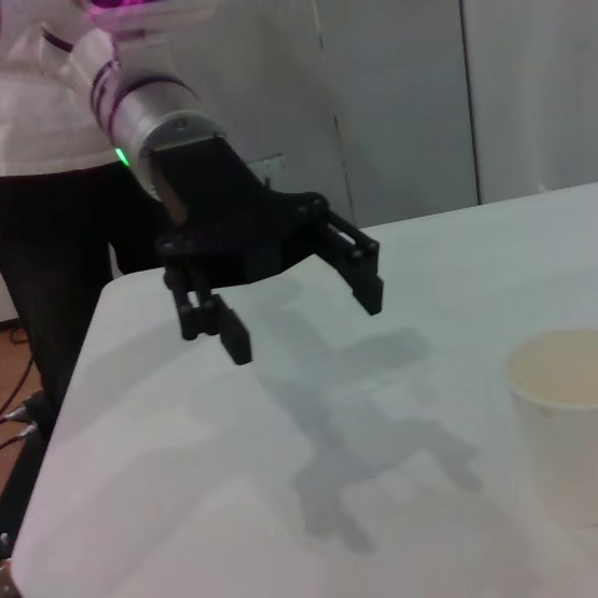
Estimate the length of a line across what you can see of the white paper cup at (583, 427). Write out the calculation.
True span ≈ 10.1 cm
Edge pixels: (583, 330), (583, 525)
Span in pixels = 525 - 330 = 195 px
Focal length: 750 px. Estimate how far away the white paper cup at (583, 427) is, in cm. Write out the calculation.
Distance = focal length · true span / span in pixels = 750 · 10.1 / 195 = 38.8 cm
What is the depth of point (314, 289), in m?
0.67
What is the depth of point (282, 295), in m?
0.67
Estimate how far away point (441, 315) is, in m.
0.61
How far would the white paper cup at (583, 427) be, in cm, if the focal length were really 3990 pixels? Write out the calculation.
Distance = focal length · true span / span in pixels = 3990 · 10.1 / 195 = 206.7 cm
